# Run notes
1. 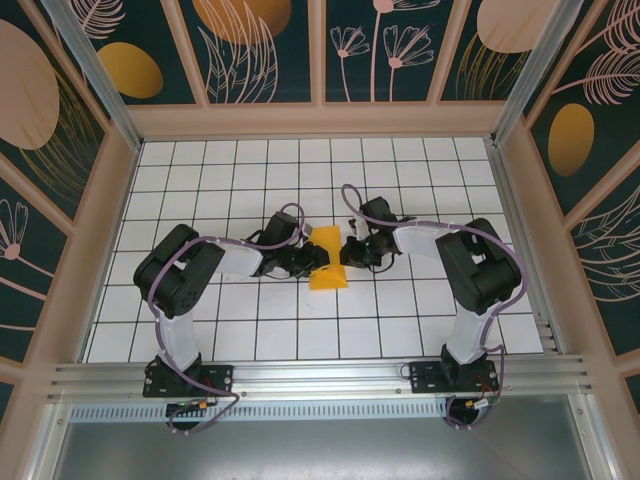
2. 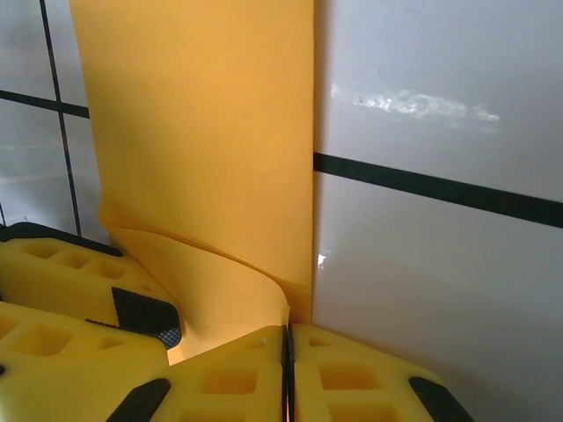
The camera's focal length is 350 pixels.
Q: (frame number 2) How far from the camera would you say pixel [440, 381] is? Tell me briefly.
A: 2.7 inches, roughly.
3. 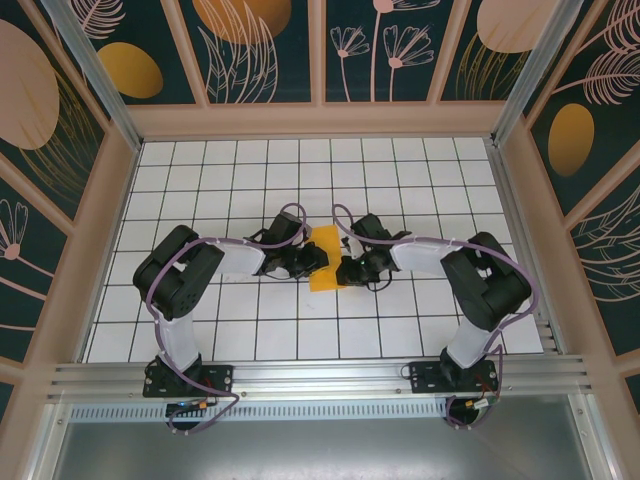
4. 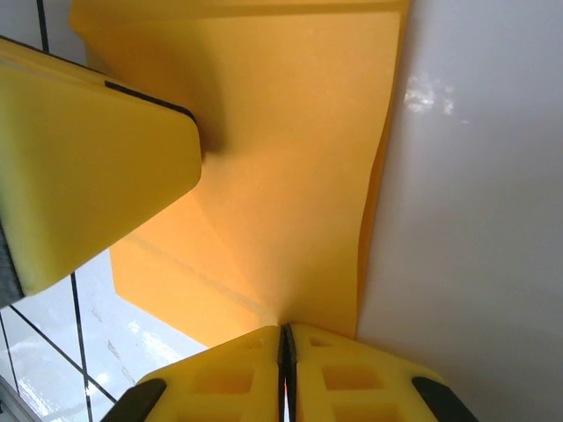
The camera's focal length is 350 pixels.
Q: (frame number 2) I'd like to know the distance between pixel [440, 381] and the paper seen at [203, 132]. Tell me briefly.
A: Roughly 3.2 inches in a straight line.
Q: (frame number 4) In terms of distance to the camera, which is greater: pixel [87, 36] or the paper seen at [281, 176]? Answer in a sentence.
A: Pixel [87, 36] lies farther out.
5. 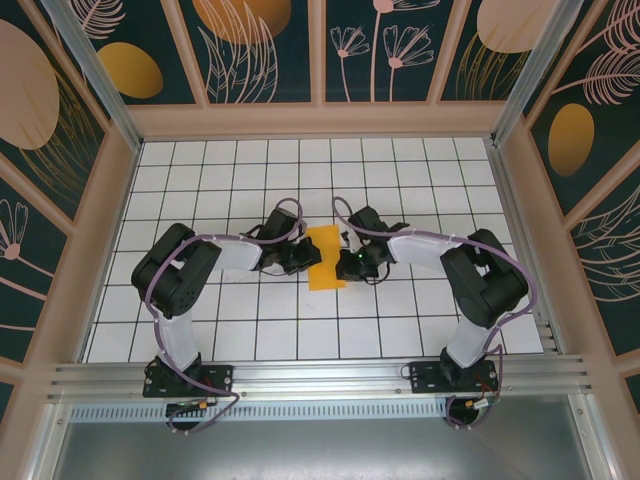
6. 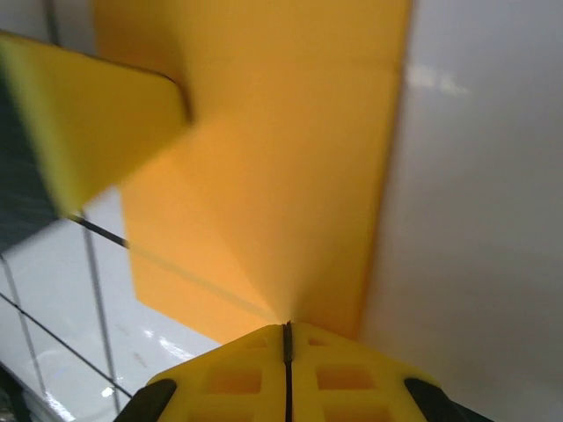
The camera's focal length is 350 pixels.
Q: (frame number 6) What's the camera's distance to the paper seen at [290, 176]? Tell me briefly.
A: Somewhere near 3.4 inches.
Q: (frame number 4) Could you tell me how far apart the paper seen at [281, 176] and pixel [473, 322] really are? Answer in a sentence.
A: I get 1.9 inches.
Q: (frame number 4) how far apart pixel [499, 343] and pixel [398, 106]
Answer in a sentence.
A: It's about 1.9 inches.
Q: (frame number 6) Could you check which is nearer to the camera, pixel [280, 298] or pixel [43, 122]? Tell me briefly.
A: pixel [43, 122]
